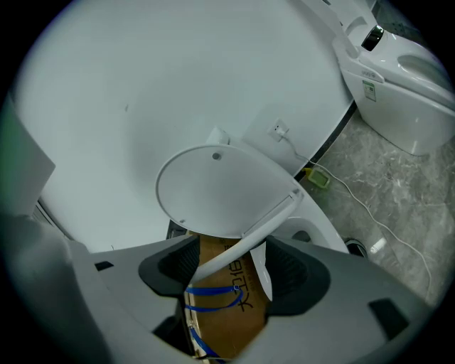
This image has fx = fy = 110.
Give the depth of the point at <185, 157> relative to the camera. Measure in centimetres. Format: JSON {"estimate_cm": 22.2}
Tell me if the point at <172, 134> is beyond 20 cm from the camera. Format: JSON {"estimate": true}
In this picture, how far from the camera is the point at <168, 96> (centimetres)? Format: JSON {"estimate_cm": 28.5}
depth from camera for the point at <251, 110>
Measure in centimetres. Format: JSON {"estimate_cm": 38.0}
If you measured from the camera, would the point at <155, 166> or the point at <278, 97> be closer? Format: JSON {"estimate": "point at <278, 97>"}
